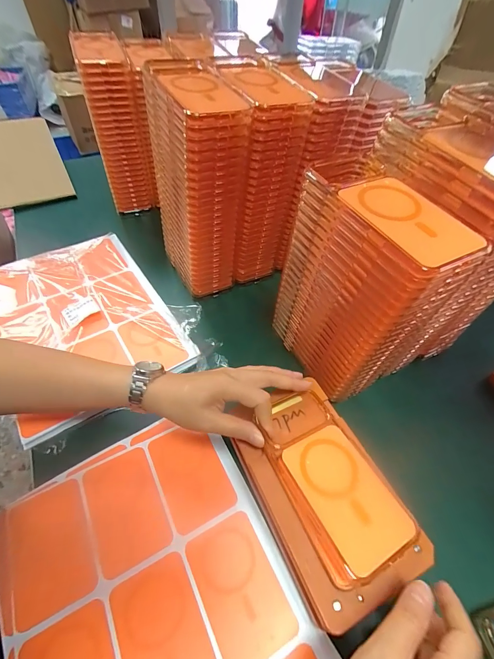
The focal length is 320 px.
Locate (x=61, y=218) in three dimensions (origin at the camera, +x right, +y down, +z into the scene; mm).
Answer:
(-420, -251, 718)

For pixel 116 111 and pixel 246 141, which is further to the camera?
pixel 116 111

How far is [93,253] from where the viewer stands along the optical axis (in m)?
0.59

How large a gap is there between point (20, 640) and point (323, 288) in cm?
42.4

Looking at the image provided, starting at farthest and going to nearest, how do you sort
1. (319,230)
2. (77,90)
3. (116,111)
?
(77,90) > (116,111) > (319,230)

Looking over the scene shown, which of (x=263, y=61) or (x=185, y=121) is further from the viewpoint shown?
(x=263, y=61)

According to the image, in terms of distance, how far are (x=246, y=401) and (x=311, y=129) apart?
0.35 meters

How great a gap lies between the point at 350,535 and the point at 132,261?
0.53m

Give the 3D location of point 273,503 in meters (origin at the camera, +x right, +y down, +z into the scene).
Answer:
(0.025, 0.161, 0.293)

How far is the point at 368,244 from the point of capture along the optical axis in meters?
0.26

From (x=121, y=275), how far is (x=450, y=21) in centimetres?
271.6

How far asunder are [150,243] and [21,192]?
0.53 metres

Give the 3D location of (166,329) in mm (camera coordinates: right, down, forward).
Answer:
(-120, 0, 476)

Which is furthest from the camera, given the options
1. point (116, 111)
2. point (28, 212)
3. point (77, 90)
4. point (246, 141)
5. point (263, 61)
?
point (77, 90)

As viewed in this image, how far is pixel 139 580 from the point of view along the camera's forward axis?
0.30 meters

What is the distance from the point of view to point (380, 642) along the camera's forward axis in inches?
8.04

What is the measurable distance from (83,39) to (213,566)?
2.741 feet

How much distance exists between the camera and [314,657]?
0.27 m

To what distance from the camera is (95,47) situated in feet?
1.89

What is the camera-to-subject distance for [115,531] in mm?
326

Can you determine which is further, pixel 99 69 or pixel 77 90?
pixel 77 90

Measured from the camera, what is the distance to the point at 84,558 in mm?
309

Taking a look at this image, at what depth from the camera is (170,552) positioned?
315mm
